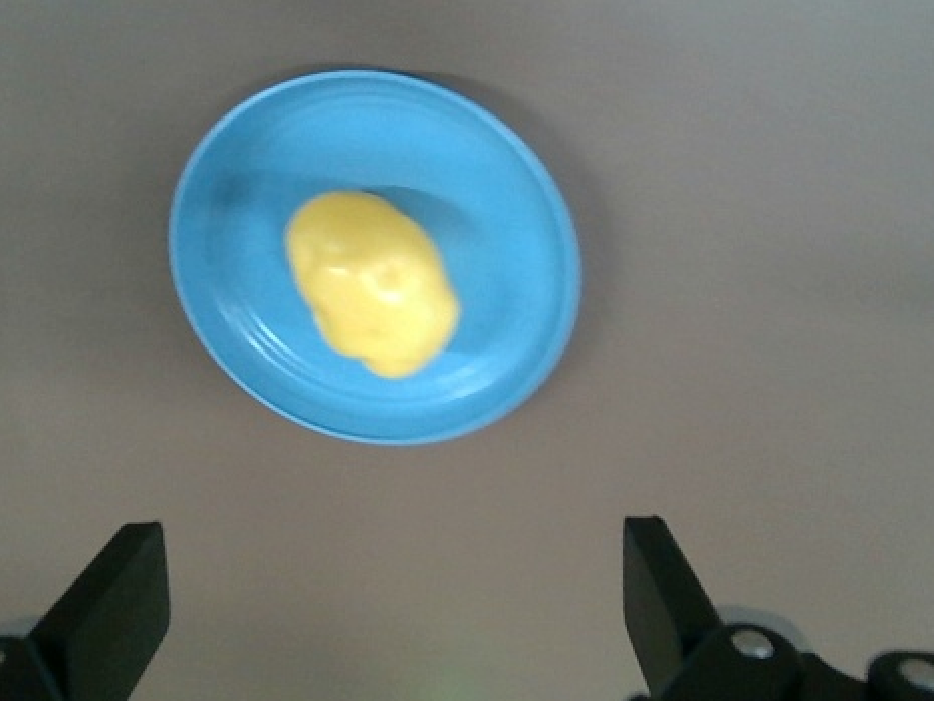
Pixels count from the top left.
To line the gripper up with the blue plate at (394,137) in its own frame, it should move 1.1 cm to the left and 8.9 cm up.
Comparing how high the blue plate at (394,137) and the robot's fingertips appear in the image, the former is higher.
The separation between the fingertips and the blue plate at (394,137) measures 22.8 cm.
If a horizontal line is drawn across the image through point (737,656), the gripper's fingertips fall above it.
